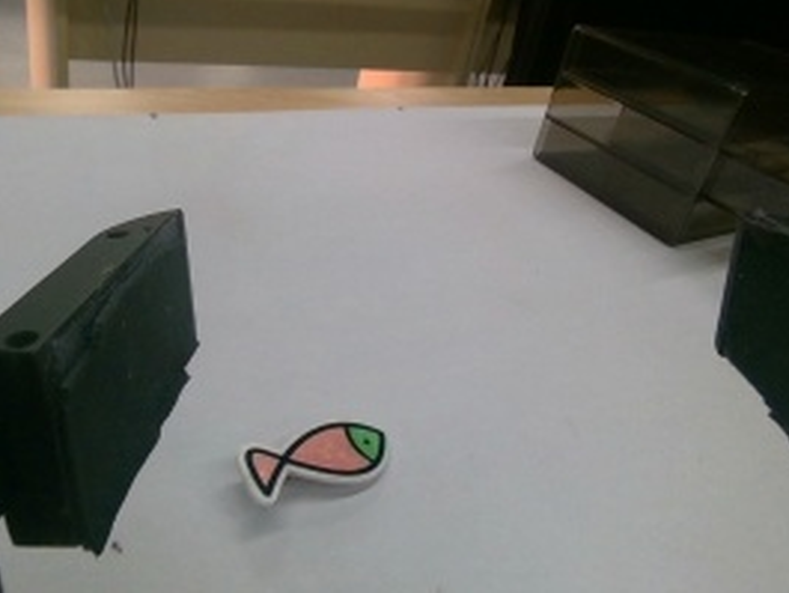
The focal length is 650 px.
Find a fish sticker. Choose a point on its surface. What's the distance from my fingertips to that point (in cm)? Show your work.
Where the fingertips would meet: pixel (447, 247), depth: about 11.2 cm
Fish sticker: pixel (334, 454), depth: about 20.8 cm
Ahead = object depth - fingertip depth = 20.8 - 11.2 = 9.6 cm
Right of the fingertips: about -2.8 cm
Down from the fingertips: about 6.8 cm
Total distance = sqrt(ahead^2 + right^2 + down^2) = sqrt(9.6^2 + (-2.8)^2 + 6.8^2) = 12.1 cm
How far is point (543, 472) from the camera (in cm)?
22.7
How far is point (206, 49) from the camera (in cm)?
162.1
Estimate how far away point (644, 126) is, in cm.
41.6
